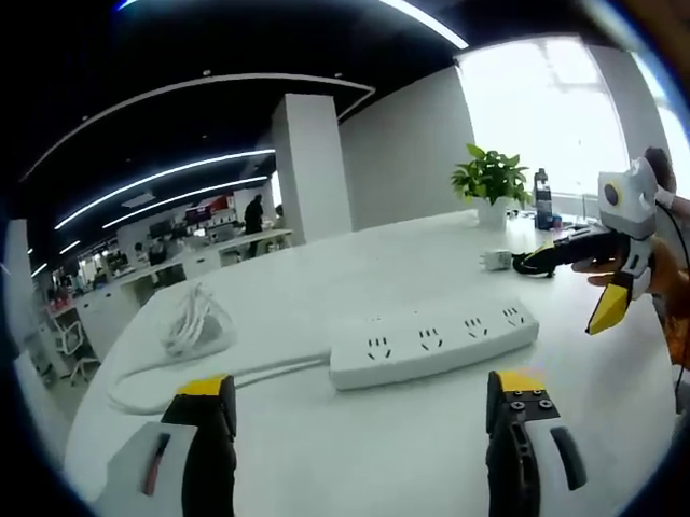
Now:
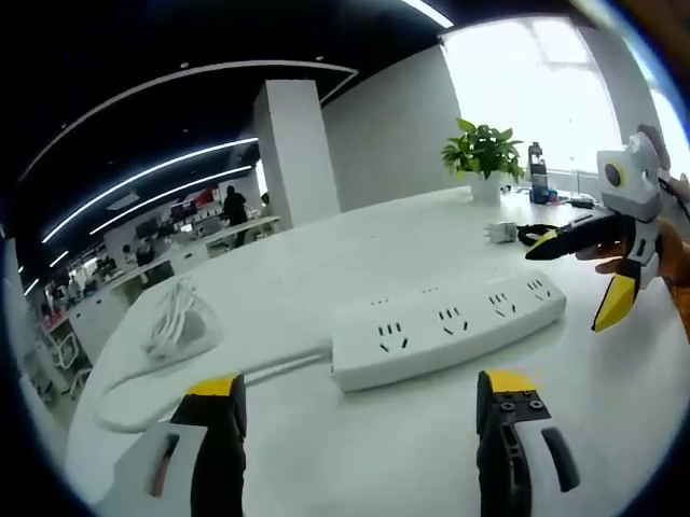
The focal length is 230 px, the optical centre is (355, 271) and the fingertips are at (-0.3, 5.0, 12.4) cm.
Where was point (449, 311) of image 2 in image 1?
[428, 331]
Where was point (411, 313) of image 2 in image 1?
[397, 330]
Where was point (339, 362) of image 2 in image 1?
[335, 366]
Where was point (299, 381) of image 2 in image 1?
[300, 382]
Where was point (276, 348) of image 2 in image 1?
[283, 352]
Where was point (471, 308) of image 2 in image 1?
[447, 330]
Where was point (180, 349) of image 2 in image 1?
[196, 347]
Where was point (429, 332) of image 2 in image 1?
[409, 346]
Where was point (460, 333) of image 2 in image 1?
[436, 349]
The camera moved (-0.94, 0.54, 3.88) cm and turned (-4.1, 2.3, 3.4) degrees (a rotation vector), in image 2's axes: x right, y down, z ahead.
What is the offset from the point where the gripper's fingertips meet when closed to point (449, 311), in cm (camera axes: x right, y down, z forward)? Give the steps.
Match in image 1: (428, 331)
Lens distortion: small
Without the rotation = (428, 331) rotated by (4.1, -2.3, -3.4) degrees = (420, 309)
Shift in x = 420 - 449 = -29 px
Pixels from centre = 420 - 355 = 65 px
Depth = (focal length * move right - pixels from centre * move ahead) / shift = (230 * (-0.94) - 65 * 3.88) / (-29) = (-216.2 - 252.2) / (-29) = -468.4 / (-29) = 16.2 cm
Right of the camera: about 7.0 cm
Down from the camera: about 3.1 cm
From the fingertips = (right, down, depth) - fingertips = (7.0, 3.1, 16.2) - (-0.3, 5.0, 12.4) = (7.3, -1.9, 3.8) cm
Between the fingers? no
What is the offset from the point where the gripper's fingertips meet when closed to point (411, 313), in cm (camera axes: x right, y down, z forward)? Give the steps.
Match in image 1: (397, 330)
Lens distortion: small
Without the rotation = (397, 330) rotated by (4.1, -2.3, -3.4) degrees = (390, 310)
Shift in x = 390 - 411 = -21 px
Pixels from centre = 390 - 355 = 35 px
Depth = (focal length * move right - pixels from centre * move ahead) / shift = (230 * (-0.94) - 35 * 3.88) / (-21) = (-216.2 - 135.8) / (-21) = -352 / (-21) = 16.8 cm
Right of the camera: about 4.2 cm
Down from the camera: about 3.2 cm
From the fingertips = (right, down, depth) - fingertips = (4.2, 3.2, 16.8) - (-0.3, 5.0, 12.4) = (4.5, -1.8, 4.4) cm
Between the fingers? no
